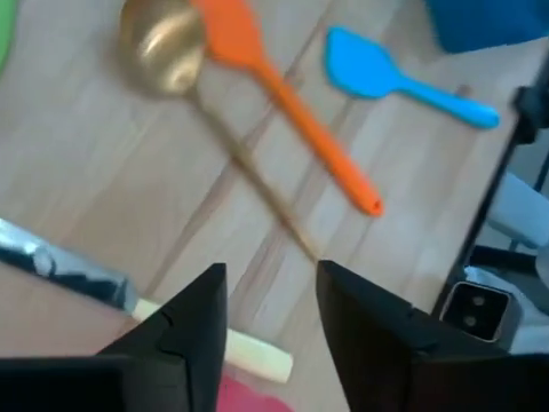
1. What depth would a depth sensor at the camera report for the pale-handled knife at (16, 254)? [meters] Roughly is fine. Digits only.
0.17
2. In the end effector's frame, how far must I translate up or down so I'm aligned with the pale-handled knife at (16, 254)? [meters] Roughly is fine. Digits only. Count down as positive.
0.02
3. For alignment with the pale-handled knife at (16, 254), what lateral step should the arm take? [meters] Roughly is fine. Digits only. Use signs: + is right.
-0.11
